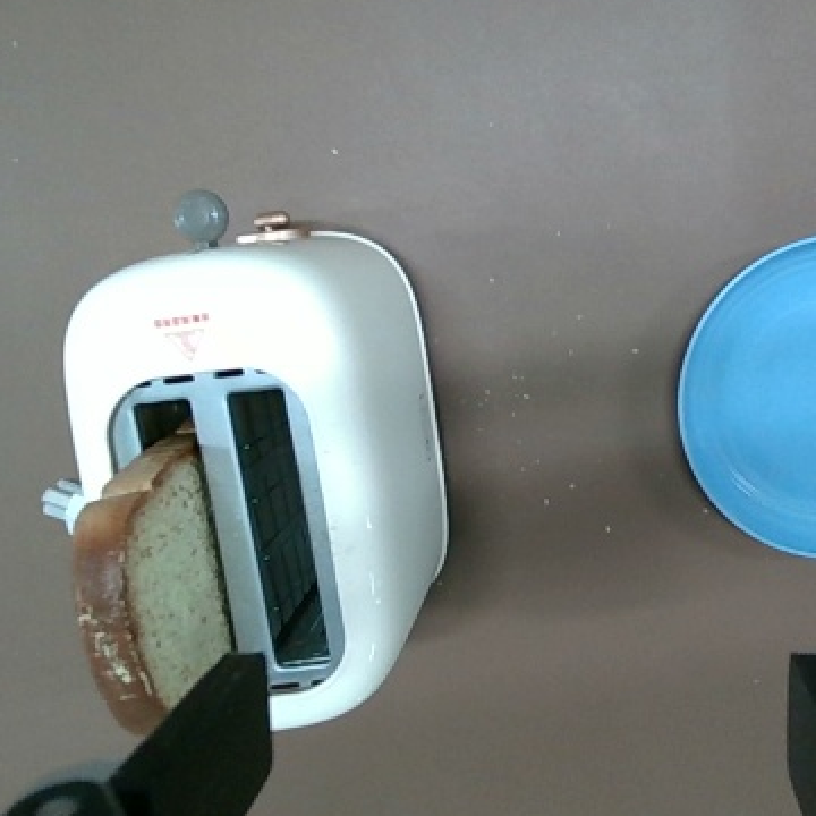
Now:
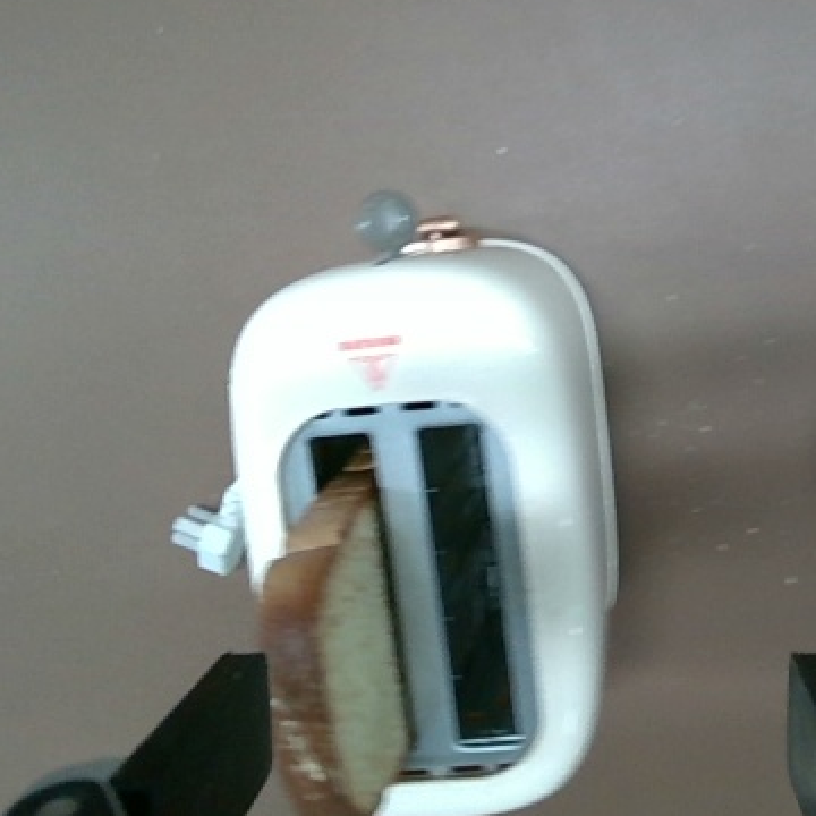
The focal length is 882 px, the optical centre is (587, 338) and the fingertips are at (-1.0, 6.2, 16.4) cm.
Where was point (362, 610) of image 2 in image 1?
[176, 547]
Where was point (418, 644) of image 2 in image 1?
[236, 580]
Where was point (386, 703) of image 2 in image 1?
[206, 628]
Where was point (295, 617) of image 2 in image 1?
[105, 547]
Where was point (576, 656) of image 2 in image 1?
[377, 585]
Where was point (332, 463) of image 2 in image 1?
[165, 427]
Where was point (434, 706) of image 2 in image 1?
[253, 632]
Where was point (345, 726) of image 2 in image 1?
[155, 640]
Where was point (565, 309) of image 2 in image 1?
[378, 291]
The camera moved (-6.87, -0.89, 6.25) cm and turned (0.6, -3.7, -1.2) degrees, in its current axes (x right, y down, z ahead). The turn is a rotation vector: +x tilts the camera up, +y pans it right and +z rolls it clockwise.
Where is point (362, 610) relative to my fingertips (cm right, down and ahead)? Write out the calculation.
Match in image 1: (176, 547)
Lens distortion: small
Corrected for the turn = (176, 547) rotated by (-0.6, 3.7, 1.2) degrees = (238, 543)
Parallax in x = 238 − 362 = -124 px
Pixels from centre = 238 − 587 = -349 px
Depth = (focal length × move right − pixels from centre × move ahead) ÷ parallax = (882 × (-6.87) − (-349) × 6.25) ÷ (-124) = (-6059.34 − (-2181.25)) ÷ (-124) = -3878.09 ÷ (-124) = 31.3 cm
Right of the camera = (x − centre x) × depth ÷ focal length = (362 − 587) × 31.3 ÷ 882 = -8.0 cm
Down from the camera = (y − centre y) × depth ÷ focal length = (610 − 338) × 31.3 ÷ 882 = 9.7 cm
From the fingertips = (right, down, depth) − fingertips = (-8.0, 9.7, 31.3) − (-1.0, 6.2, 16.4) = (-7.0, 3.5, 14.9) cm
Is that point where the fingertips would close? no
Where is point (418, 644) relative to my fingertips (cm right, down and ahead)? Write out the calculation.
Match in image 1: (236, 580)
Lens distortion: small
Corrected for the turn = (236, 580) rotated by (-0.6, 3.7, 1.2) degrees = (295, 578)
Parallax in x = 295 − 418 = -123 px
Pixels from centre = 295 − 587 = -292 px
Depth = (focal length × move right − pixels from centre × move ahead) ÷ parallax = (882 × (-6.87) − (-292) × 6.25) ÷ (-123) = (-6059.34 − (-1825)) ÷ (-123) = -4234.34 ÷ (-123) = 34.4 cm
Right of the camera ≈ -6.7 cm
Down from the camera ≈ 12.1 cm
From the fingertips = (right, down, depth) − fingertips = (-6.7, 12.1, 34.4) − (-1.0, 6.2, 16.4) = (-5.7, 5.9, 18.0) cm
Is that point where the fingertips would close? no
